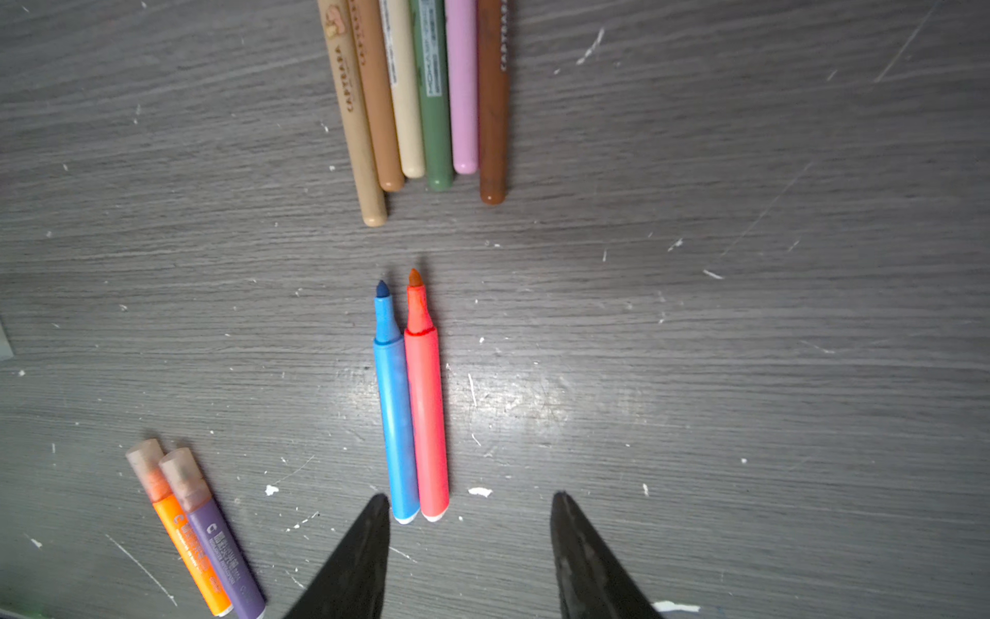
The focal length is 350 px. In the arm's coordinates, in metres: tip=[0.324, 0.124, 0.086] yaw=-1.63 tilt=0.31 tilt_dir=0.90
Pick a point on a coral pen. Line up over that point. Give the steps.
Coral pen: pixel (426, 407)
Spot straight below the gripper: (510, 379)
Error right in the picture: about -0.036 m
Error up in the picture: about -0.010 m
Picture right, in the arm's axes = (cos(yaw), sin(yaw)) = (cos(-1.63), sin(-1.63)) = (-0.059, -0.998)
Picture up, in the arm's axes = (-sin(yaw), cos(yaw)) = (0.998, -0.059)
Move = error right * picture right + error up * picture up = -0.036 * (-0.059, -0.998) + (-0.010) * (0.998, -0.059) = (-0.008, 0.037) m
Target = tip + move = (0.324, 0.124) + (-0.008, 0.037) = (0.316, 0.161) m
Length of the move = sqrt((-0.008)^2 + 0.037^2) = 0.038 m
Lined up already (within 0.02 m)? 0.038 >= 0.02, so no
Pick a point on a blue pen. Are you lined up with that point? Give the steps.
Blue pen: pixel (395, 407)
Spot straight below the gripper: (510, 379)
Error right in the picture: about -0.052 m
Error up in the picture: about -0.011 m
Picture right, in the arm's axes = (cos(yaw), sin(yaw)) = (cos(-1.63), sin(-1.63)) = (-0.059, -0.998)
Picture up, in the arm's axes = (-sin(yaw), cos(yaw)) = (0.998, -0.059)
Move = error right * picture right + error up * picture up = -0.052 * (-0.059, -0.998) + (-0.011) * (0.998, -0.059) = (-0.008, 0.053) m
Target = tip + move = (0.324, 0.124) + (-0.008, 0.053) = (0.316, 0.177) m
Length of the move = sqrt((-0.008)^2 + 0.053^2) = 0.054 m
Lined up (within 0.02 m)? 0.054 >= 0.02, so no
